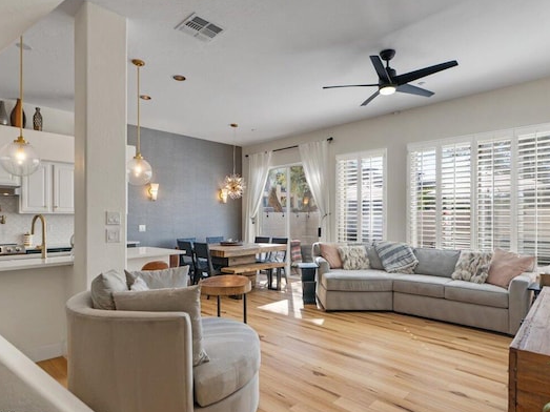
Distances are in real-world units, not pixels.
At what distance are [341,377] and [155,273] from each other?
1.67 metres

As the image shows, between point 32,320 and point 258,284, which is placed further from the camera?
point 258,284

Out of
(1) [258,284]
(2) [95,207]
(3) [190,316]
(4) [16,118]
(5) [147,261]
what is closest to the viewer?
(3) [190,316]

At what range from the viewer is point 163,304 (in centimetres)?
172

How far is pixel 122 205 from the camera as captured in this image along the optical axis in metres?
2.76

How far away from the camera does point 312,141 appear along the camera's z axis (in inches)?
257

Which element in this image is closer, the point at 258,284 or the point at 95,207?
the point at 95,207

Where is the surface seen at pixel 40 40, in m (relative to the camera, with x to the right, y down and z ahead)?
(-2.19, -1.55, 3.10)

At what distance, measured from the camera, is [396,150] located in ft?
17.5

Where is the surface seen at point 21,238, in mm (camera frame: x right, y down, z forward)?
(-3705, 472, 4784)

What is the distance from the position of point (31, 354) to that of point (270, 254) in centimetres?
425

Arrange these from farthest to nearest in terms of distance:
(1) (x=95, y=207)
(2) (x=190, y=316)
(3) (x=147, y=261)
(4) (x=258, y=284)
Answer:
1. (4) (x=258, y=284)
2. (3) (x=147, y=261)
3. (1) (x=95, y=207)
4. (2) (x=190, y=316)

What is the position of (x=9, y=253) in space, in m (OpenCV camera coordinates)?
(-3.64, 0.66, 4.49)

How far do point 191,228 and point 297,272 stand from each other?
7.88 ft

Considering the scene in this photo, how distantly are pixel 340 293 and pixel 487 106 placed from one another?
3255 mm

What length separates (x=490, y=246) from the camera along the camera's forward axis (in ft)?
14.5

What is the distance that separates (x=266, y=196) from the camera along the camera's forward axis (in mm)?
7500

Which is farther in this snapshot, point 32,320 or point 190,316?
point 32,320

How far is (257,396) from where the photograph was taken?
2.13 m

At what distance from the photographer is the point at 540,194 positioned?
159 inches

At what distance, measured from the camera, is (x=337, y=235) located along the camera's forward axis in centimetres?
603

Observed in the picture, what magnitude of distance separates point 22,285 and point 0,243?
2.44 metres

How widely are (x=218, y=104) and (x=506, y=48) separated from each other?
3.61 meters
